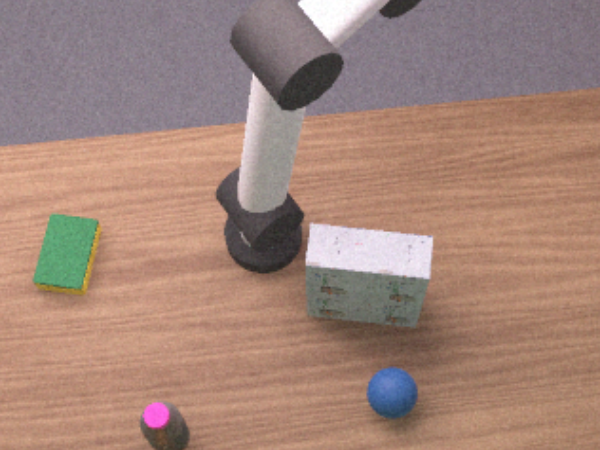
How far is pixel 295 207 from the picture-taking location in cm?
129.3

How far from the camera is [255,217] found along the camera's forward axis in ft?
4.202

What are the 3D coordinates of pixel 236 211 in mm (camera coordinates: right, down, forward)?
(-82, -17, 1299)

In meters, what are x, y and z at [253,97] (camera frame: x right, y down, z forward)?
(-0.050, -0.139, 1.101)

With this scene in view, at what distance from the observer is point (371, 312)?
133.4 centimetres

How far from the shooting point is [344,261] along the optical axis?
120.8cm

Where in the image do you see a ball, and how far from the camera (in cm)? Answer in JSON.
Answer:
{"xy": [392, 393], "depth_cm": 126.7}

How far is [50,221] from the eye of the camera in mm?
1413

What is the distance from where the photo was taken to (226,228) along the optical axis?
1.397 metres

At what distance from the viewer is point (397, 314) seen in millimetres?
1328

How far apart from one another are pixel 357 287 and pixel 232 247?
217 millimetres

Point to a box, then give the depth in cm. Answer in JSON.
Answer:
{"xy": [367, 274], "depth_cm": 120.8}

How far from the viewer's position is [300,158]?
147.9 cm

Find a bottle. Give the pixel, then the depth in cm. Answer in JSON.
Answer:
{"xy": [164, 428], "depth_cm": 121.1}

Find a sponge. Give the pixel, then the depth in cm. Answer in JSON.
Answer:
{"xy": [67, 253], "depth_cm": 139.2}
